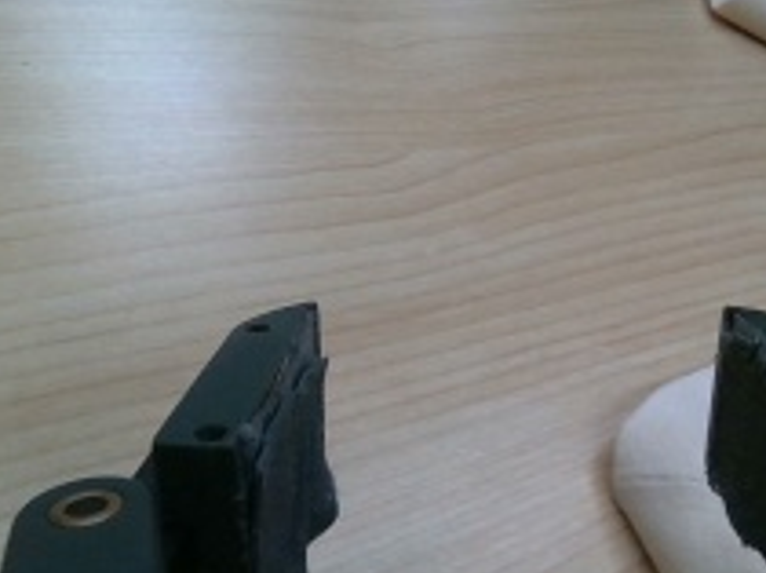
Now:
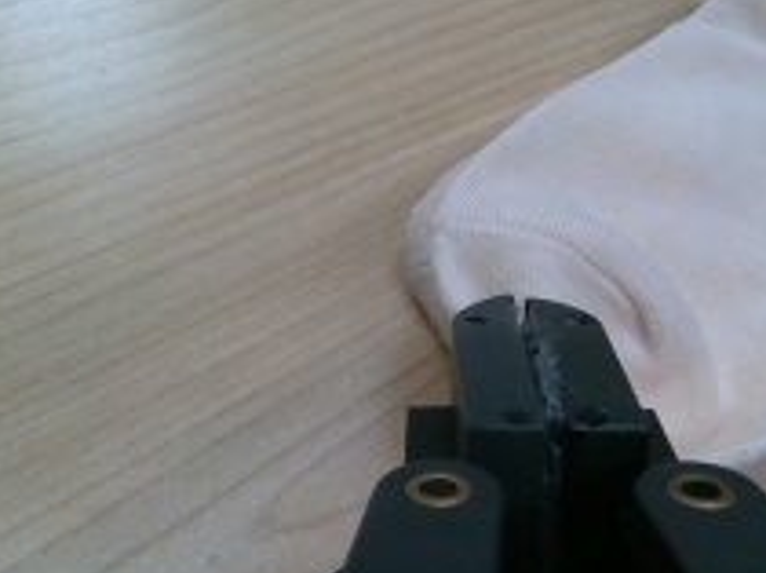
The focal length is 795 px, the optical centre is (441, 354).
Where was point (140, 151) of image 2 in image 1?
[382, 329]
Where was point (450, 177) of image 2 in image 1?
[656, 402]
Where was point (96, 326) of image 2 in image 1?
[343, 490]
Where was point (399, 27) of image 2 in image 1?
[597, 249]
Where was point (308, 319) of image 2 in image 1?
[524, 514]
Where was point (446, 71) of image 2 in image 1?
[638, 296]
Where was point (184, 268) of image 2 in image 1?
[418, 446]
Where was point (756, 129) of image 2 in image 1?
out of view
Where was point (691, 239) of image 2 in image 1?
out of view
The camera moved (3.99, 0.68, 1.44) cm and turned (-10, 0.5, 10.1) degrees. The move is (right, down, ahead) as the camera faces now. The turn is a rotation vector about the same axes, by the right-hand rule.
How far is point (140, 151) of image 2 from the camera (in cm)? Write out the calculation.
Same point in image 1: (382, 329)
Lens distortion: small
Without the rotation = (382, 329) rotated by (10, -0.5, -10.1) degrees = (358, 200)
Shift in x = 358 - 140 = 218 px
Pixels from centre = 358 - 441 = -83 px
Depth = (focal length * move right - pixels from centre * move ahead) / shift = (795 * 3.99 - (-83) * 1.44) / 218 = (3172.05 - (-119.52)) / 218 = 3291.57 / 218 = 15.1 cm
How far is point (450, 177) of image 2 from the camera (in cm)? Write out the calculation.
Same point in image 1: (656, 402)
Lens distortion: small
Without the rotation = (656, 402) rotated by (10, -0.5, -10.1) degrees = (643, 225)
Shift in x = 643 - 450 = 193 px
Pixels from centre = 643 - 441 = 202 px
Depth = (focal length * move right - pixels from centre * move ahead) / shift = (795 * 3.99 - 202 * 1.44) / 193 = (3172.05 - 290.88) / 193 = 2881.17 / 193 = 14.9 cm
